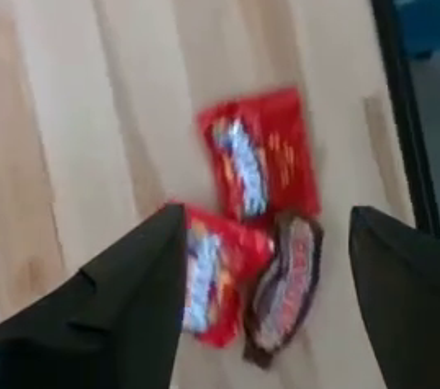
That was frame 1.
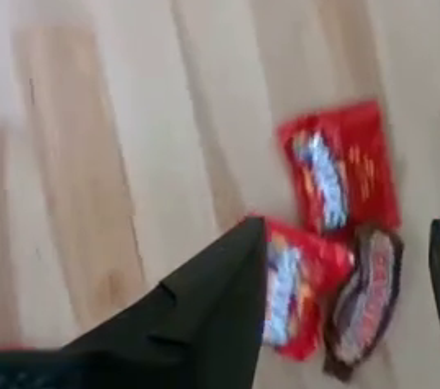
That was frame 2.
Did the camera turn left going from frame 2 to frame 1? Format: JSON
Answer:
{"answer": "no"}
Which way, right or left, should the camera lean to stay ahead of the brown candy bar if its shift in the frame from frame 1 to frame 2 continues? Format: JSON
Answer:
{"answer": "right"}
